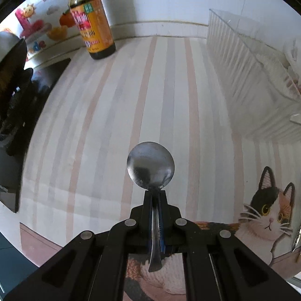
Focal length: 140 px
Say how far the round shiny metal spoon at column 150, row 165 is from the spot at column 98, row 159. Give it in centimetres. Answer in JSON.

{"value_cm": 9.2}

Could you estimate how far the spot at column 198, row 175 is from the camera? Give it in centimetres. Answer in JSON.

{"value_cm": 16.0}

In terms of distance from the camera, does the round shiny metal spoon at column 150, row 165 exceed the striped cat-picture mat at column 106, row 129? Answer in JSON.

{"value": false}

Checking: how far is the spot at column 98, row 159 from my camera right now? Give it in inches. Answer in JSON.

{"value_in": 7.0}

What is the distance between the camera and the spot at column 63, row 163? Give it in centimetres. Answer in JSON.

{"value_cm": 18.3}

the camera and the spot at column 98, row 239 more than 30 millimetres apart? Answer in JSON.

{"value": true}

